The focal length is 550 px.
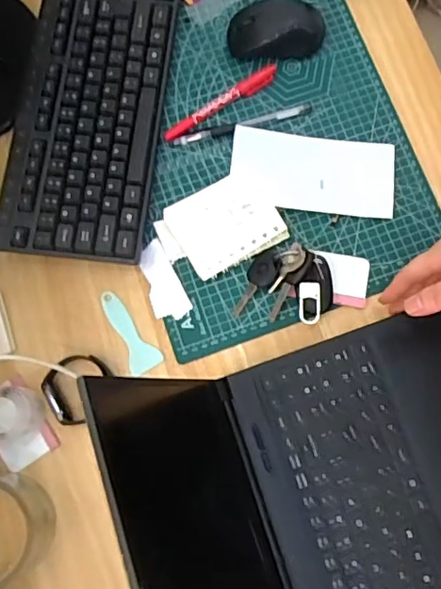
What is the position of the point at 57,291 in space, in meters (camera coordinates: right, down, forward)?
(-0.155, -0.003, 0.564)

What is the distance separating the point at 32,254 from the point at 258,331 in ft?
0.767

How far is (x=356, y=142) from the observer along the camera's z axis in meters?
0.559

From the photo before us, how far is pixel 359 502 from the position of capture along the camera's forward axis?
1.546 ft

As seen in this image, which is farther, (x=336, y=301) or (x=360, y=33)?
(x=360, y=33)

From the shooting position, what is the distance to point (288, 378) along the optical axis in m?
0.503

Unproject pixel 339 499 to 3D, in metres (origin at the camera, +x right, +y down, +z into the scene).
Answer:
(0.107, 0.180, 0.474)

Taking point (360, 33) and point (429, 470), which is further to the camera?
point (360, 33)

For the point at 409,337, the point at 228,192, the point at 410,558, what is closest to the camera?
the point at 410,558

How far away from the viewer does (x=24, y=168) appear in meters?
0.561

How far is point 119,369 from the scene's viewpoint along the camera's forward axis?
54.1 centimetres

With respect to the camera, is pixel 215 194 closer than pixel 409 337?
No

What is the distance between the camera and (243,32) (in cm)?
57.6

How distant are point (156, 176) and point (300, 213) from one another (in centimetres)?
15.4

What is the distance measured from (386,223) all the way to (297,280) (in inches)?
4.43

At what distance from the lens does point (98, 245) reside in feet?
1.786

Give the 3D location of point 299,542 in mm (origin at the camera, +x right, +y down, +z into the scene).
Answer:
(70, 214, 472)

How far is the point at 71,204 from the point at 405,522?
42.6 centimetres

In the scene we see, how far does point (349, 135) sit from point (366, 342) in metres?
0.222

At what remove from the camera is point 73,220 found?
55.2 cm

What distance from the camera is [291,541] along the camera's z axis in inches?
18.65

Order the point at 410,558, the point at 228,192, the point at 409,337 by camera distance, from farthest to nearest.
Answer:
the point at 228,192 > the point at 409,337 > the point at 410,558

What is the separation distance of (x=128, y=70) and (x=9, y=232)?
205 mm
